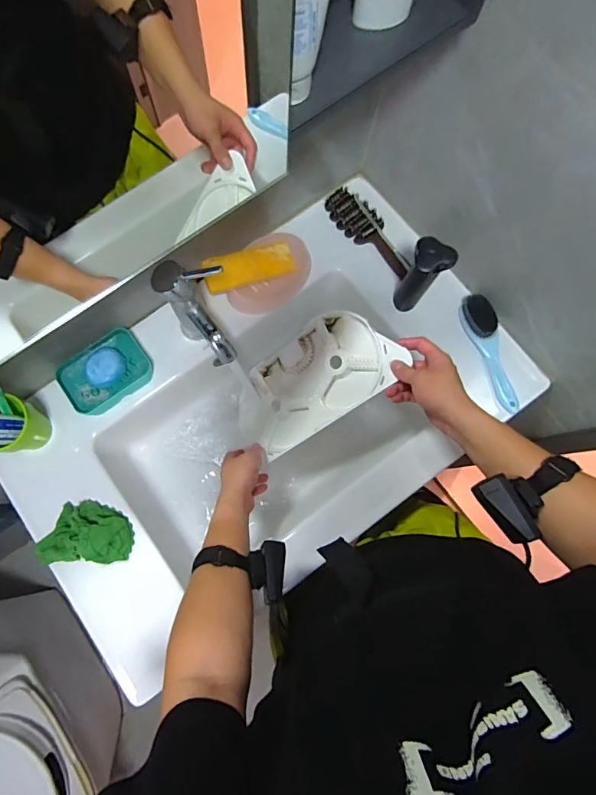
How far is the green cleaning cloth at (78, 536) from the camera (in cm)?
66.0
